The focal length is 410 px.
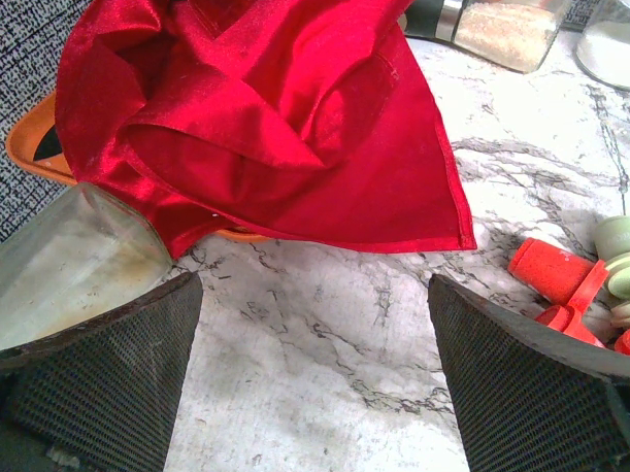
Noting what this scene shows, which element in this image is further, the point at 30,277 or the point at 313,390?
the point at 313,390

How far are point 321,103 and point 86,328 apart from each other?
0.649 feet

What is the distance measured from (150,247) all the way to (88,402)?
0.135 metres

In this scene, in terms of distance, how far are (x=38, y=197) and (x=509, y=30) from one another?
0.401m

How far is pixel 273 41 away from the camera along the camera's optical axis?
0.249 metres

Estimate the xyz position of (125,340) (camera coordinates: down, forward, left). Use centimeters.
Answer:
(2.5, 9.5, 4.5)

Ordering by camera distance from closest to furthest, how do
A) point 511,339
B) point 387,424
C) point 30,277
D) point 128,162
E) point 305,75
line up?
point 511,339
point 30,277
point 387,424
point 128,162
point 305,75

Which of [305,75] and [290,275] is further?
[305,75]

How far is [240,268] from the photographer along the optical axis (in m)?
0.240

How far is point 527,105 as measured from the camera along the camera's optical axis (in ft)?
1.071

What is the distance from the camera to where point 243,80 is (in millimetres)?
229

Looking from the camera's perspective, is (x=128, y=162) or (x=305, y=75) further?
(x=305, y=75)

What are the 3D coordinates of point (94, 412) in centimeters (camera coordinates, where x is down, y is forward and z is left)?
(3.6, 8.3, 4.6)

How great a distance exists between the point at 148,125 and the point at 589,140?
12.34 inches

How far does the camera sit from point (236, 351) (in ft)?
0.698

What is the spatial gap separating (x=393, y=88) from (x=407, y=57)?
0.032 meters

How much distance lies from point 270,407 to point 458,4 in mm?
341

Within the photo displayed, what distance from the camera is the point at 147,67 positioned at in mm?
282

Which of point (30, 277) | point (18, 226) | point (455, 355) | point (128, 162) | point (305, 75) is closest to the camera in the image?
point (455, 355)

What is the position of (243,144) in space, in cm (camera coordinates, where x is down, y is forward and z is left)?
(-5.0, 22.0, 3.9)

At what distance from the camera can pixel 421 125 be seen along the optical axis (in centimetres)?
30.3

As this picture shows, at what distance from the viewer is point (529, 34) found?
0.318m

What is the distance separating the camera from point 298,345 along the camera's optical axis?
0.706 feet
